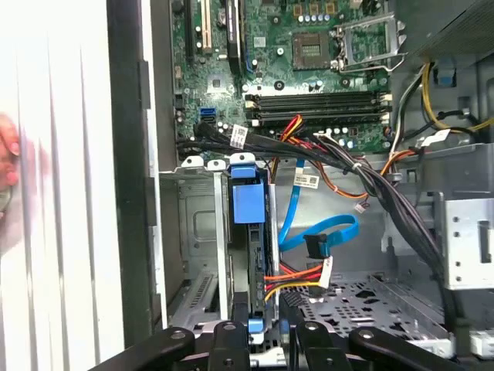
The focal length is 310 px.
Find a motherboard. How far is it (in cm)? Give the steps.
Pixel: (258, 63)
Edges: (174, 76), (388, 76)
Apparent span = 388 - 174 = 214 px
True span ≈ 24.3 cm
Distance from the camera = focal length × true span / apparent span = 310 × 24.3 / 214 = 35.2 cm
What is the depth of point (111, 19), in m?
0.192
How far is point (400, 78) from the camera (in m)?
0.354
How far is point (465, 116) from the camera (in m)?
0.350
